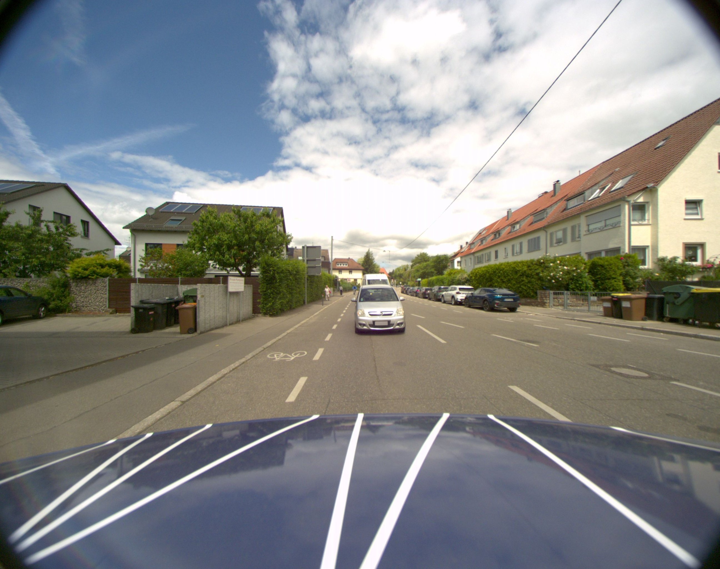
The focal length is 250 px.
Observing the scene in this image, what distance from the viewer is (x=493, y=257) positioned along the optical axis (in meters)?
39.2

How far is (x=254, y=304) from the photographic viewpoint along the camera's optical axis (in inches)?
503

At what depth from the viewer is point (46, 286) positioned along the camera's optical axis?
12863 mm

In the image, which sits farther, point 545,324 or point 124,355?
point 545,324

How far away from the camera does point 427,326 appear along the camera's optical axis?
33.9ft

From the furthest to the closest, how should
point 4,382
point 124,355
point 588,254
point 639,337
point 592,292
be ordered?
1. point 588,254
2. point 592,292
3. point 639,337
4. point 124,355
5. point 4,382

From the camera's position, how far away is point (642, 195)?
54.7 ft

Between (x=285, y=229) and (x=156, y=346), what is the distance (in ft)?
90.7

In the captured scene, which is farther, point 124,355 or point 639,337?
point 639,337

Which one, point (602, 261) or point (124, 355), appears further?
point (602, 261)

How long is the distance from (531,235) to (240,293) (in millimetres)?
32083

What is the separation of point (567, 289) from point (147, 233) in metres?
33.7

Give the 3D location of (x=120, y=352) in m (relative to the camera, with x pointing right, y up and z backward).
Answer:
(-6.05, -1.65, -6.36)

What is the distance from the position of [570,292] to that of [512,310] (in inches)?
171

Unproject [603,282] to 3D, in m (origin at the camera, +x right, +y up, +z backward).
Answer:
(15.21, 0.27, -15.88)

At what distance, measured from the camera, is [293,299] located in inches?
621

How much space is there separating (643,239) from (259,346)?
24085mm

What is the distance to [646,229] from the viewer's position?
16.7 metres

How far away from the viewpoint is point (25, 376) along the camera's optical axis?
15.6 feet

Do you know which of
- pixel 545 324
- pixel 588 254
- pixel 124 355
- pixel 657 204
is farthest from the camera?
pixel 588 254

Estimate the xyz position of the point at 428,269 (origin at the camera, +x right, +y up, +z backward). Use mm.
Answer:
(14807, 4015, -55911)

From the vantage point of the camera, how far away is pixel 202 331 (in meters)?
8.42

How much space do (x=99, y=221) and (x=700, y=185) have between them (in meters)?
49.6
